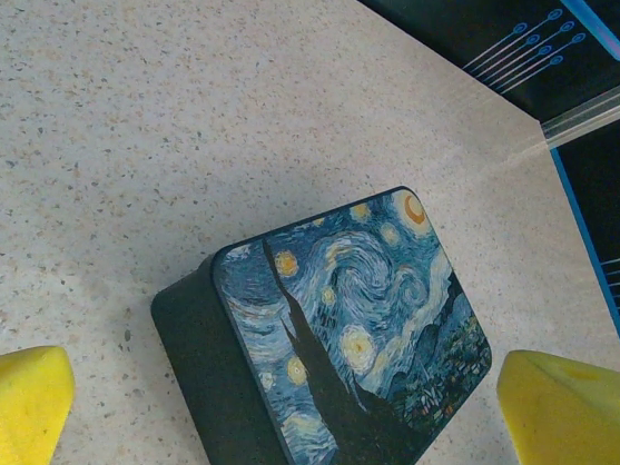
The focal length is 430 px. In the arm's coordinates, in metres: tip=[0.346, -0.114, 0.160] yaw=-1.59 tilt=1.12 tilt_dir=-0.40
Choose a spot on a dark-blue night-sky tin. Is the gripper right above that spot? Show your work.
Dark-blue night-sky tin: at (351, 326)
Spot straight below the gripper: (88, 413)
Gap right in the picture: about 0.095 m
Gap up in the picture: about 0.041 m
Picture right, in the arm's axes = (cos(yaw), sin(yaw)) = (cos(-1.59), sin(-1.59)) = (-0.019, -1.000)
Picture up, in the arm's axes = (-sin(yaw), cos(yaw)) = (1.000, -0.019)
Move = gap right * picture right + gap up * picture up = 0.095 * (-0.019, -1.000) + 0.041 * (1.000, -0.019) = (0.039, -0.096) m
New position = tip + move = (0.346, -0.114) + (0.039, -0.096) = (0.385, -0.210) m
Length of the move = sqrt(0.039^2 + (-0.096)^2) = 0.104 m
Lined up (within 0.02 m)? 0.104 >= 0.02, so no
